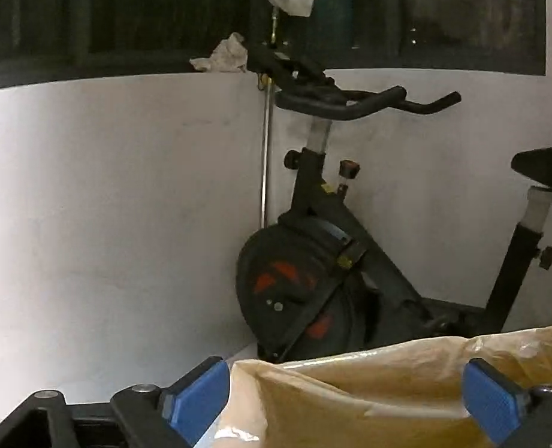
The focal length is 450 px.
1. Tell me the distance from the camera to the spot at pixel (x=44, y=35). Report lengths in meters. Just the number.
1.008
2. depth from camera for the spot at pixel (x=135, y=9)
Report lengths in meters. Just the number.
1.209
3. Give me the direct distance from the spot at pixel (x=393, y=253) to the spot at pixel (x=135, y=9). Report lengths in meters. Just the number.
1.101
4. I'd like the distance from the camera to the spot at pixel (x=513, y=134). Report lengths in meters. Just the number.
1.026
5. the depth at the spot at pixel (x=393, y=253), in meters? Just the number.
1.351
6. does the spot at pixel (x=430, y=126) sit further than 3 meters away from the lens
No.
7. Which is nearer in depth, the spot at pixel (x=371, y=132) or the spot at pixel (x=508, y=32)?
spot at pixel (x=508, y=32)
